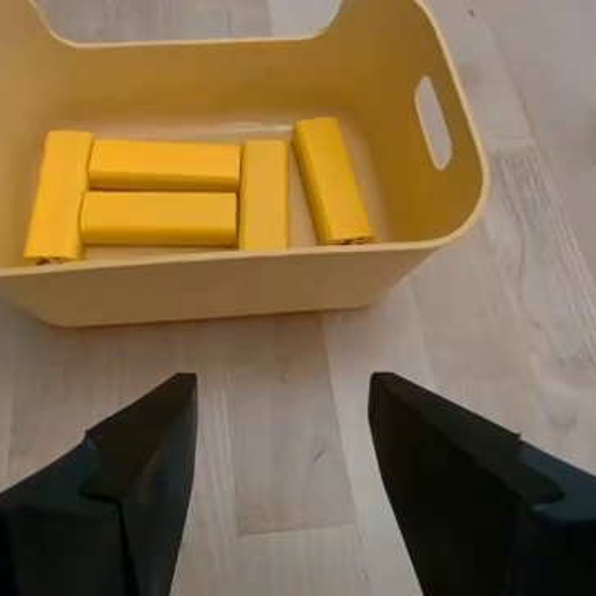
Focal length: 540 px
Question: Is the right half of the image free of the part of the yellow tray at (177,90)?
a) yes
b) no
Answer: a)

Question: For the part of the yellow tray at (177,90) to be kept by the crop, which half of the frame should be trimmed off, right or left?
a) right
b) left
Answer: a)

